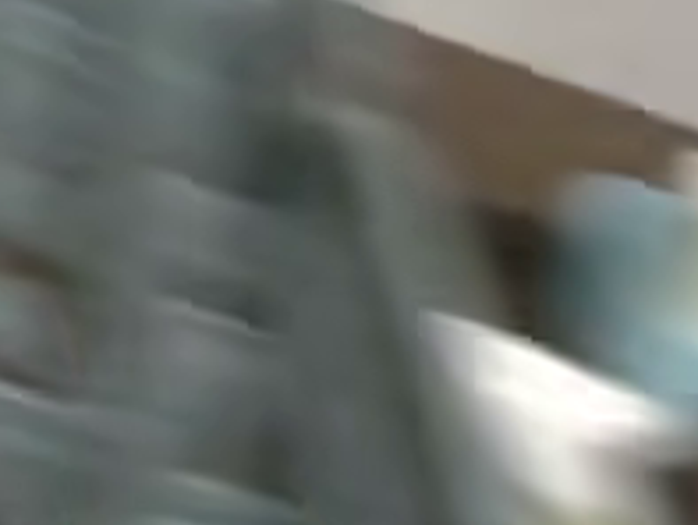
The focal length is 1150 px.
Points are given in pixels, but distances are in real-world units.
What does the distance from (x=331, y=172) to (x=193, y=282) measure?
57mm

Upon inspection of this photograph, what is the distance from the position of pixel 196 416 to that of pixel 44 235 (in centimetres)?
8.0

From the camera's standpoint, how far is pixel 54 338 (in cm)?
33.1

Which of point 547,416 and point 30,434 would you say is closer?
point 30,434

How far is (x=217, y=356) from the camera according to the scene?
34.7 centimetres

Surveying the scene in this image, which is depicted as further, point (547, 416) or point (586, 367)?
point (586, 367)

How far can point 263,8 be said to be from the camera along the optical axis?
0.461m

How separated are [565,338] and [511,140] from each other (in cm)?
15.7

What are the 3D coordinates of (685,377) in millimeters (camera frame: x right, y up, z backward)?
(130, -44, -440)

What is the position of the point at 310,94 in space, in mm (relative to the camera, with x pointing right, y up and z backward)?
(-13, 58, -394)

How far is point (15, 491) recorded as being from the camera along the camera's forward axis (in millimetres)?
287

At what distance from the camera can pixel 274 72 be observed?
1.434 ft

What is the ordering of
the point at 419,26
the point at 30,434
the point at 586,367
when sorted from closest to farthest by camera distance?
the point at 30,434 → the point at 586,367 → the point at 419,26

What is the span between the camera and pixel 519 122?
60.3 centimetres

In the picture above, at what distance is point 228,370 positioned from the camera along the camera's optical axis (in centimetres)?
34.5

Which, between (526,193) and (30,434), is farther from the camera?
(526,193)

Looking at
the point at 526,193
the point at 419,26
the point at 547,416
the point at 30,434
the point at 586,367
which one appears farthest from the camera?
the point at 419,26

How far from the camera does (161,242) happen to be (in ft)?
1.244

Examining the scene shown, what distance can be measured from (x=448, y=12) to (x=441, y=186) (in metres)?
0.189

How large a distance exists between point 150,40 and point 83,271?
0.137m

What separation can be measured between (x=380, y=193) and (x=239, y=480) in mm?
87

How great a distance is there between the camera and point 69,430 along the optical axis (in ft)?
1.009

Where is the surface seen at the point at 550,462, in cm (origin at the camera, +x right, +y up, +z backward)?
(6.2, -6.1, -35.4)
